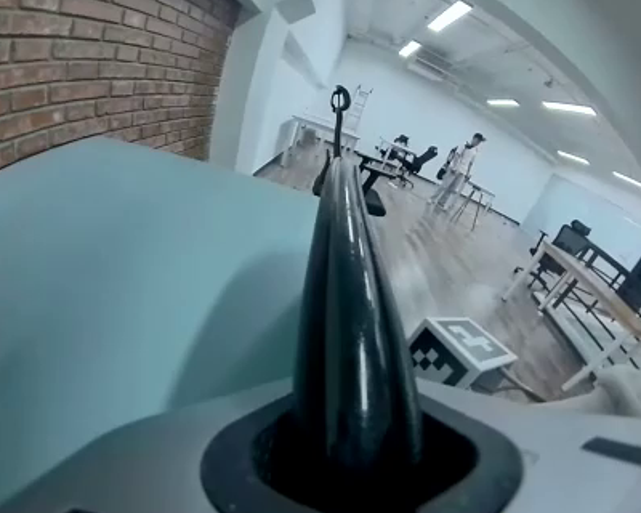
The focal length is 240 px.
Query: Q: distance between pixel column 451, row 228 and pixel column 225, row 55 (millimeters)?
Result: Looks like 4050 millimeters.
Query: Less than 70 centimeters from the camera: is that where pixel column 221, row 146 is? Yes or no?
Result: No
